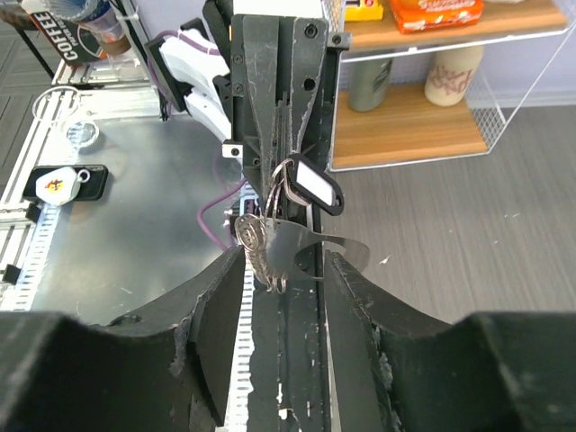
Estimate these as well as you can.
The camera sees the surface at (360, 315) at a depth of 8.0cm.
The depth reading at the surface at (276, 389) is 49.1cm.
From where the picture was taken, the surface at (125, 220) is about 62.7cm away.
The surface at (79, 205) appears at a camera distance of 64.6cm.
